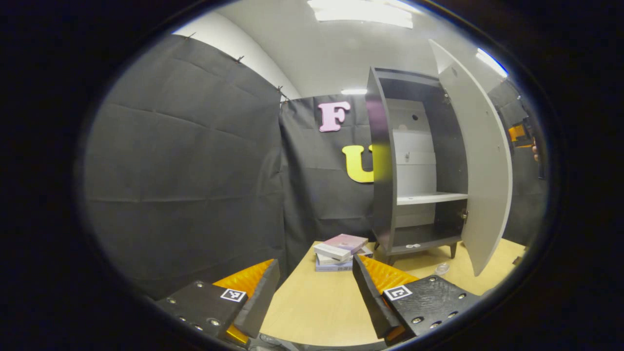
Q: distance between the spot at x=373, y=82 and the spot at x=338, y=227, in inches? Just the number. 41.9
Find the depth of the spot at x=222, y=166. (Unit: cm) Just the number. 70.0
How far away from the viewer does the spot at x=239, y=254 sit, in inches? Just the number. 27.4
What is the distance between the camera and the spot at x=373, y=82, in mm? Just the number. 554
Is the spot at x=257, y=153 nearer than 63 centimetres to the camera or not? no
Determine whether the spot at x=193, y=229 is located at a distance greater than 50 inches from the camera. no
